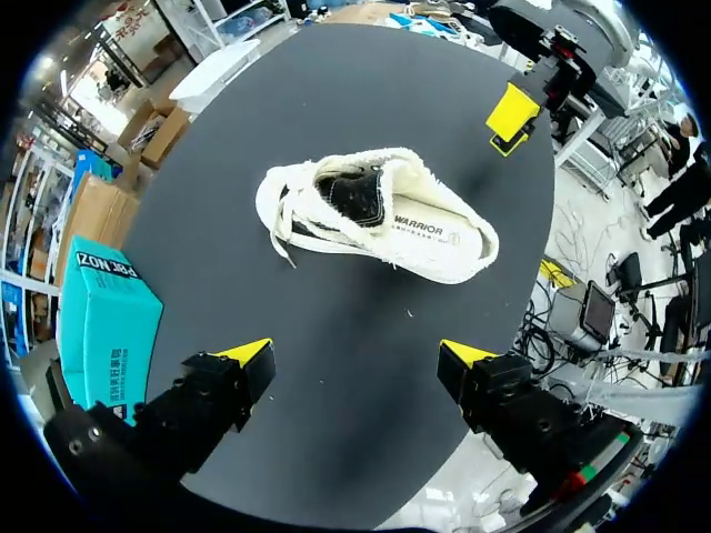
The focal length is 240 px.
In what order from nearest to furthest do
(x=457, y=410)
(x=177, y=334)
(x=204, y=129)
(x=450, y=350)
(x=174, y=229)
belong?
(x=450, y=350) → (x=457, y=410) → (x=177, y=334) → (x=174, y=229) → (x=204, y=129)

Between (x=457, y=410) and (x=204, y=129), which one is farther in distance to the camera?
(x=204, y=129)

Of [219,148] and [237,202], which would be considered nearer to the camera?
[237,202]

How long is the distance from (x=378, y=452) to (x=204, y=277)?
32.1 centimetres

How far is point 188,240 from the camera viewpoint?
11.51 inches

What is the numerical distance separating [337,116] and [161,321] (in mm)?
429

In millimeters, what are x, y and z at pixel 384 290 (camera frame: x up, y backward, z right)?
(-31, -251, 29)

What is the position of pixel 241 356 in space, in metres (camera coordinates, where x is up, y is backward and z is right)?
(-0.039, -0.082, -0.048)

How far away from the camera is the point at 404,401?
0.733 ft

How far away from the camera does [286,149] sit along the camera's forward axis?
304mm

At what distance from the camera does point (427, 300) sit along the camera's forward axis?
24.4 cm

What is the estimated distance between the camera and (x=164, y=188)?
1.073 ft

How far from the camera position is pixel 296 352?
24.6cm

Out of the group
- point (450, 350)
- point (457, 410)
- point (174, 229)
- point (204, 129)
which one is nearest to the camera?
point (450, 350)

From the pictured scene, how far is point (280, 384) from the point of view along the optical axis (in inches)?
9.41

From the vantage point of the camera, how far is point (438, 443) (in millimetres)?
207

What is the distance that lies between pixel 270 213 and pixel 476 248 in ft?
0.699

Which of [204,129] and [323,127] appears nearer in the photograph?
[323,127]

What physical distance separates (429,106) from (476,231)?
0.234m

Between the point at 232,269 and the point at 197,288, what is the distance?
2.78 inches

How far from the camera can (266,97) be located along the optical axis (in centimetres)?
34.2

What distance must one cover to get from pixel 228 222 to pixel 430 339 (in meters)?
0.297

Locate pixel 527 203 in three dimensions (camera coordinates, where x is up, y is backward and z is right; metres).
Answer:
(0.079, -0.255, 0.232)
